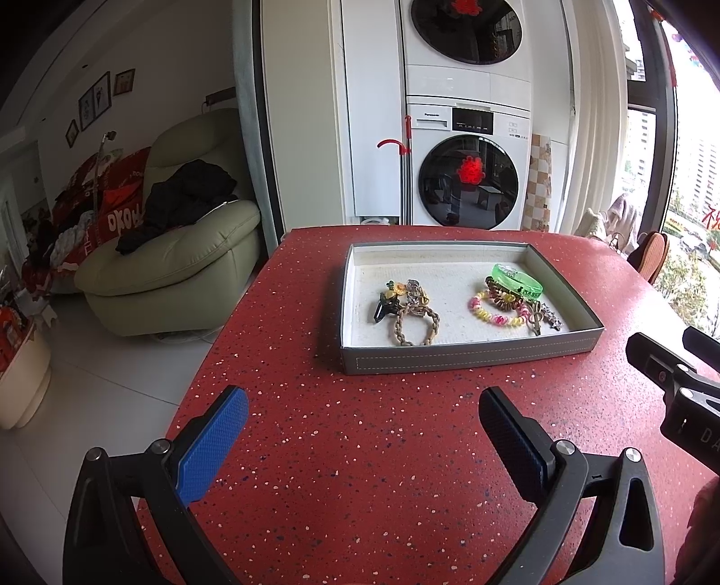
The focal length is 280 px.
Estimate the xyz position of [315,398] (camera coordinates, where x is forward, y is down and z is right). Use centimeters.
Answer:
(23.7, 8.1, -4.2)

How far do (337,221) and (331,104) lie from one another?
1.533ft

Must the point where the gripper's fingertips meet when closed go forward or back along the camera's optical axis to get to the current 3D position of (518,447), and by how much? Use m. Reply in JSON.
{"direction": "back", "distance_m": 0.060}

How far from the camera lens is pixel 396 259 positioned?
16.07 inches

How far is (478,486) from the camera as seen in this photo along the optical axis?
159mm

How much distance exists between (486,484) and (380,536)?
8.5cm

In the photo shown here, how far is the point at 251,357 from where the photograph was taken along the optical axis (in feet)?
0.93

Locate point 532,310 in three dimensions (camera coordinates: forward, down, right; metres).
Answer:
(0.294, 0.003, 0.206)

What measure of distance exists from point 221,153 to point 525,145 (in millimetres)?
1502

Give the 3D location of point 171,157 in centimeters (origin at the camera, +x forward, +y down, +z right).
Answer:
(112.0, -84.7, -108.0)

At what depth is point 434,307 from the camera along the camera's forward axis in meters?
0.32

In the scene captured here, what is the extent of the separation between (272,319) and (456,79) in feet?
4.05

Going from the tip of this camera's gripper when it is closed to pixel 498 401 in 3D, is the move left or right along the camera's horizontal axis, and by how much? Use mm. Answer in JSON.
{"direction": "right", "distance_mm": 51}

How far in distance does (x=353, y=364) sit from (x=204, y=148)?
4.889ft

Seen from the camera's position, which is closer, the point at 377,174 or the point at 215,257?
the point at 215,257

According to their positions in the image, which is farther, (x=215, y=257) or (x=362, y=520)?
(x=215, y=257)

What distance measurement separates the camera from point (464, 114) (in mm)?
943

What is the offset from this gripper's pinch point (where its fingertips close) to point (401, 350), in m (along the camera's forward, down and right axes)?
(0.100, 0.001, 0.032)

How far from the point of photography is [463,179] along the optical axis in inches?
44.67

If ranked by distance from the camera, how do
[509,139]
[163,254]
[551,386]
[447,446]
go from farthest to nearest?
[509,139] → [163,254] → [551,386] → [447,446]

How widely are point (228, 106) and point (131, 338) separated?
5.252 ft

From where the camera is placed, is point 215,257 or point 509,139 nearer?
point 215,257

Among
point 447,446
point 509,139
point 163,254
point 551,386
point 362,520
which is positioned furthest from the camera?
point 509,139

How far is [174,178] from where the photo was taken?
0.96 meters

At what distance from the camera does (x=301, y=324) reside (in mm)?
321

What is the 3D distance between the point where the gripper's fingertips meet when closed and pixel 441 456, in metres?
0.11

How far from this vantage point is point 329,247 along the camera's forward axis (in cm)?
48.1
